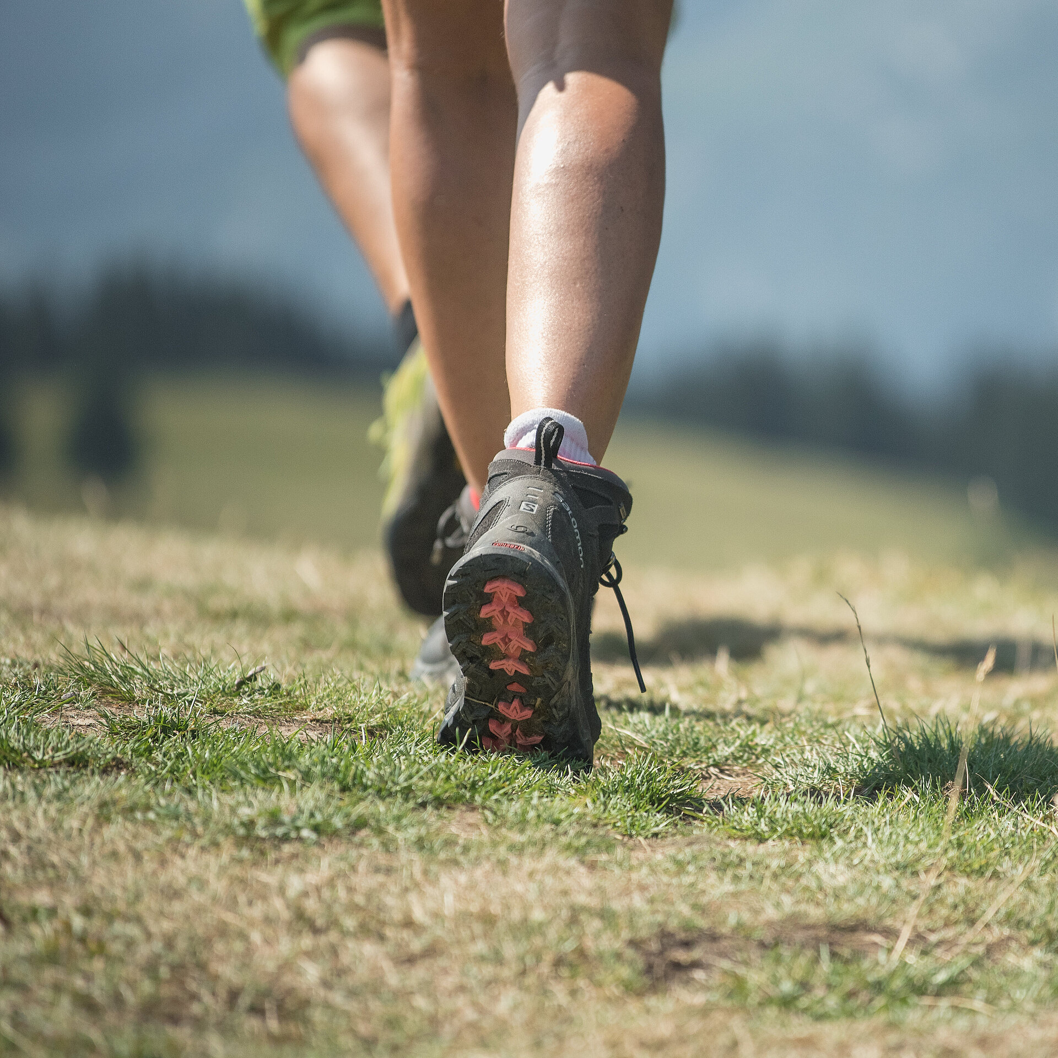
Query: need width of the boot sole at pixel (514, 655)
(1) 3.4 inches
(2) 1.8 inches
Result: (1) 3.4 inches
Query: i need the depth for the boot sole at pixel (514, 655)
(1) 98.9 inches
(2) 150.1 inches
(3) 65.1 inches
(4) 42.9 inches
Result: (4) 42.9 inches
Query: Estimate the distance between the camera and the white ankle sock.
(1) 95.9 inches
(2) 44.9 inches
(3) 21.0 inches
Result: (2) 44.9 inches
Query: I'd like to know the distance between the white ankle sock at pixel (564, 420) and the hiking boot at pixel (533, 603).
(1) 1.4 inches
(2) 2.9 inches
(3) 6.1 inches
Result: (3) 6.1 inches
